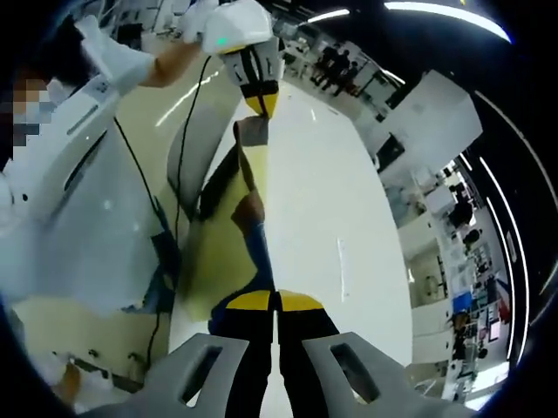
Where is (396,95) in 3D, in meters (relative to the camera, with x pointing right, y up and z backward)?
(2.386, 2.265, -2.538)

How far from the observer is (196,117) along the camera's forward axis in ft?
2.053

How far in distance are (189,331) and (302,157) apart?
2.979ft

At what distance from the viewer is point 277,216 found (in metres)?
0.676

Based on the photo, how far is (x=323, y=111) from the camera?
155.6cm

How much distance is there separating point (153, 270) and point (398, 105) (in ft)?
12.890

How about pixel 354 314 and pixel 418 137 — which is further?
pixel 418 137

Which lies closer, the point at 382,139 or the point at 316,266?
the point at 316,266

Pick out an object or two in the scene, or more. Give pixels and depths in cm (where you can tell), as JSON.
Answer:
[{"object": "white coat", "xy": [70, 174]}, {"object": "white tabletop", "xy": [331, 226], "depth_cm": 77.8}]

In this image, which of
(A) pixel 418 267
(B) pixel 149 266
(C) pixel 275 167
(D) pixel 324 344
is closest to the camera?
(D) pixel 324 344

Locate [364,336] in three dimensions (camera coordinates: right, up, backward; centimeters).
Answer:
(36.5, -51.8, -55.7)

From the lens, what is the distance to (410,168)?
7.546 ft

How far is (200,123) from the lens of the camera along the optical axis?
25.51 inches

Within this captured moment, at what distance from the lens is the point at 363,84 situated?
12.722ft

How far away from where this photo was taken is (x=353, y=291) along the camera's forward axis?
652 mm

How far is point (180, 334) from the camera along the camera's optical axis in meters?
0.344

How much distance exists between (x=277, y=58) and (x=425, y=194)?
2804 millimetres

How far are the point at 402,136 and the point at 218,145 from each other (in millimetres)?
3048
